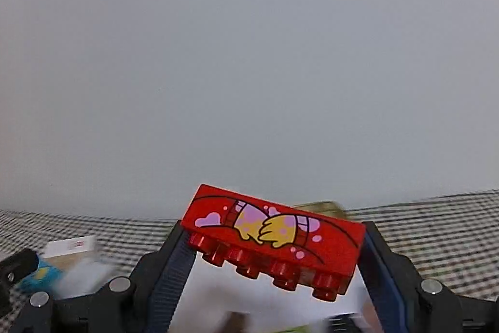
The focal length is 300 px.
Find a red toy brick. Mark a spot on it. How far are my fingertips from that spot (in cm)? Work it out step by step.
Where the fingertips would meet: at (276, 227), depth ~ 12.9 cm
Red toy brick: at (275, 238), depth ~ 10.1 cm
Ahead = object depth - fingertip depth = 10.1 - 12.9 = -2.8 cm
Right of the fingertips ~ -0.1 cm
Down from the fingertips ~ -0.4 cm
Distance = sqrt(ahead**2 + right**2 + down**2) = sqrt((-2.8)**2 + (-0.1)**2 + (-0.4)**2) = 2.8 cm
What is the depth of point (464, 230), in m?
0.32
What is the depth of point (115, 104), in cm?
40.7
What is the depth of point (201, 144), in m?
0.42
